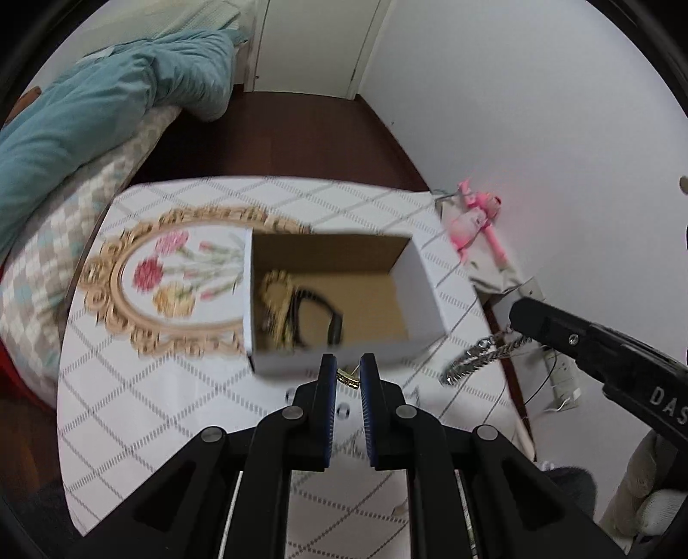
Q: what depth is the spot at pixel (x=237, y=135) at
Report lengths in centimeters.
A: Somewhere near 115.4 centimeters.
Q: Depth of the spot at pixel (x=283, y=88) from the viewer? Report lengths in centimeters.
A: The depth is 162.4 centimeters.
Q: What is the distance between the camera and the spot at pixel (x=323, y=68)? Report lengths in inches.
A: I'd estimate 59.8 inches.
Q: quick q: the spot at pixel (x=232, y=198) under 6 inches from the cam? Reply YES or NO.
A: NO
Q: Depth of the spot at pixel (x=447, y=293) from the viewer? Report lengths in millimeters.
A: The camera is 353 millimeters from the spot at pixel (x=447, y=293).
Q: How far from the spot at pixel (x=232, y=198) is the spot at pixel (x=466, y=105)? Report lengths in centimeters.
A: It comes to 103.5 centimeters.
